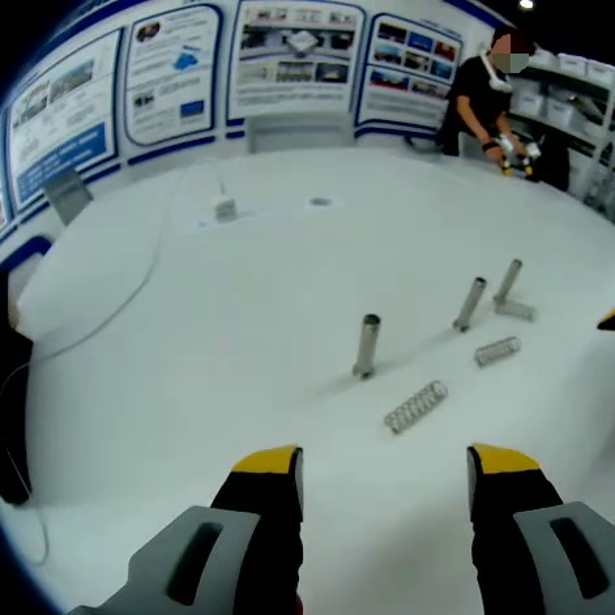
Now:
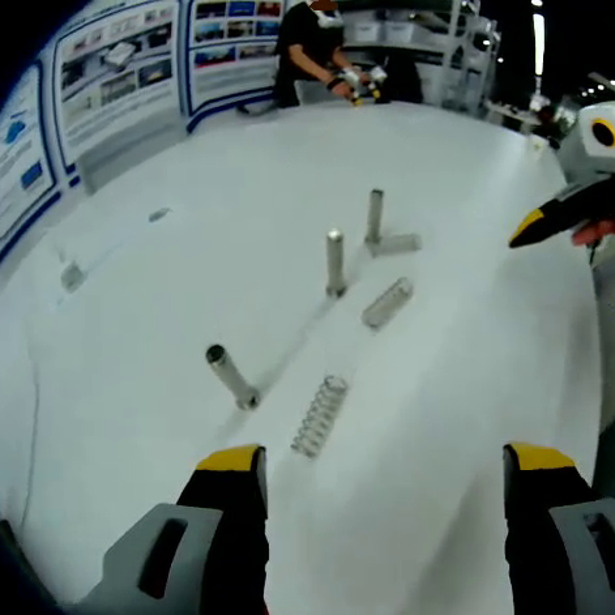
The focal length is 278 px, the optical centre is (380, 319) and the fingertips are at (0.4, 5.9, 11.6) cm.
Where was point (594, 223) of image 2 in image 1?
out of view
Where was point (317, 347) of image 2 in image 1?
[433, 360]
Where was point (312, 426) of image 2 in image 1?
[406, 412]
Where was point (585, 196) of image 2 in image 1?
out of view
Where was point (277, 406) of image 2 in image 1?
[383, 386]
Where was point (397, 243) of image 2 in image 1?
[518, 310]
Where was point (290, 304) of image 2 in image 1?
[422, 321]
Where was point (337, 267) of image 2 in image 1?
[471, 307]
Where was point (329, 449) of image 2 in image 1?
[410, 435]
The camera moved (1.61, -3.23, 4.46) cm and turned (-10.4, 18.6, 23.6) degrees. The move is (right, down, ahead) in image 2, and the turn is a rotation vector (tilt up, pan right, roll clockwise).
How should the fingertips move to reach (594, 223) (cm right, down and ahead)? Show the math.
In image 1: out of view, so can't triangulate
Estimated depth ≈ 19.5 cm
Right of the camera ≈ 20.4 cm
Down from the camera ≈ -9.1 cm
From the fingertips = (right, down, depth) − fingertips = (20.4, -9.1, 19.5) − (0.4, 5.9, 11.6) = (20.0, -15.0, 7.9) cm
If I closed now, would that point be between the fingertips? no
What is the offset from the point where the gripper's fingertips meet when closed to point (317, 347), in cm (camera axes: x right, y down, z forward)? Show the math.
In image 1: (433, 360)
Lens distortion: small
With the camera's turn undone = (433, 360) rotated by (10.4, -18.6, -23.6) degrees = (346, 304)
Parallax in y = 304 − 347 = -43 px
Pixels from centre = 304 − 319 = -15 px
Depth = (focal length × move down − pixels from centre × move ahead) / parallax = (278 × (-3.23) − (-15) × 4.46) / (-43) = (-897.94 − (-66.9)) / (-43) = -831.04 / (-43) = 19.3 cm
Right of the camera = (x − centre x) × depth / focal length = (317 − 380) × 19.3 / 278 = -4.4 cm
Down from the camera = (y − centre y) × depth / focal length = (347 − 319) × 19.3 / 278 = 1.9 cm
From the fingertips = (right, down, depth) − fingertips = (-4.4, 1.9, 19.3) − (0.4, 5.9, 11.6) = (-4.8, -4.0, 7.7) cm
If I closed now, would that point be between the fingertips? no
